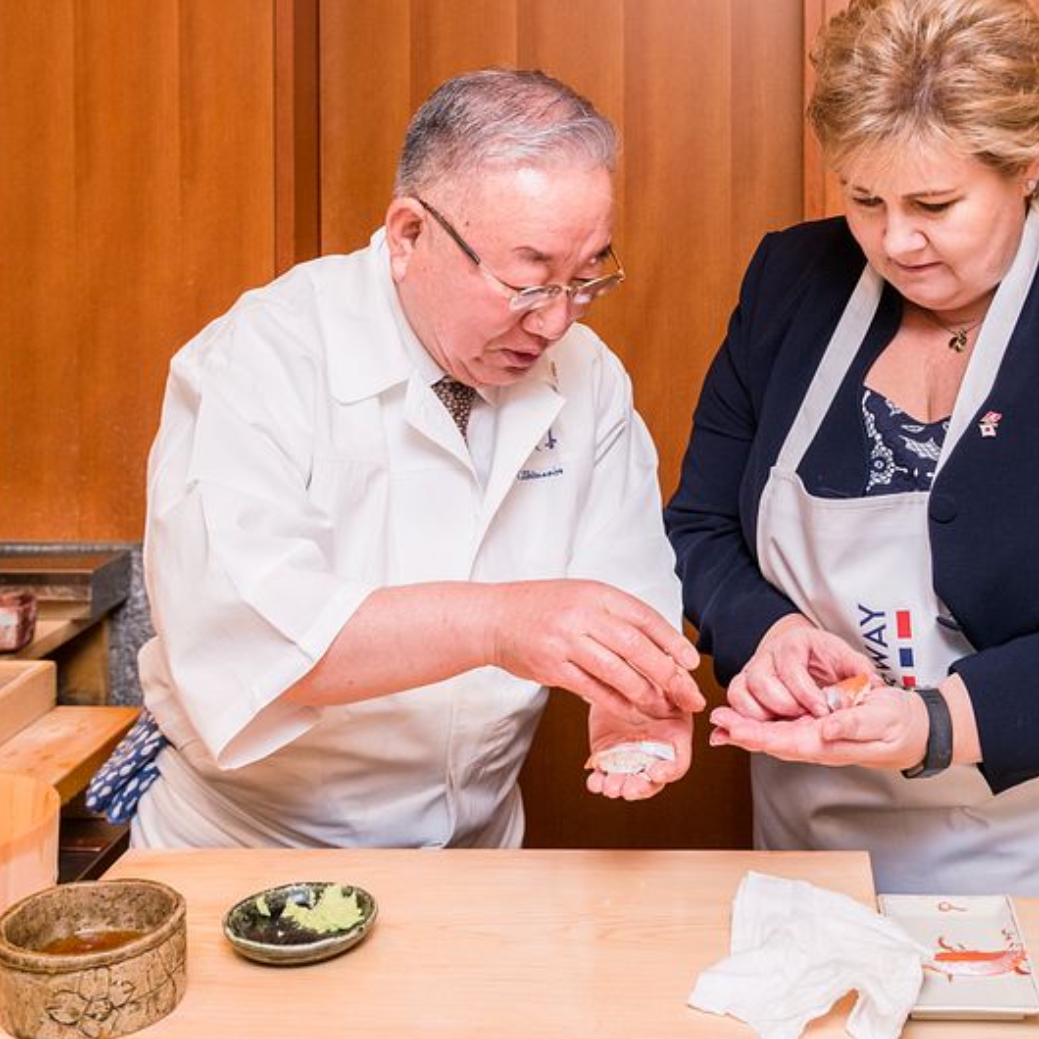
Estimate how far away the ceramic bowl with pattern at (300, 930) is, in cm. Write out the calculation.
Opposite edges: (224, 937), (378, 911)
Physical size ~ 14.2 cm
Size in pixels = sqrt((378 - 224)**2 + (937 - 911)**2) = 156 px
Focal length ~ 1630 px
Depth = focal length * physical size / size in pixels = 1630 * 14.2 / 156 = 148.4 cm
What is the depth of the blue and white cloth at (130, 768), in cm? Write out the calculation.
Opposite edges: (152, 716), (95, 818)
Physical size ~ 13.7 cm
Size in pixels = sqrt((152 - 95)**2 + (818 - 716)**2) = 117 px
Depth = focal length * physical size / size in pixels = 1630 * 13.7 / 117 = 190.9 cm
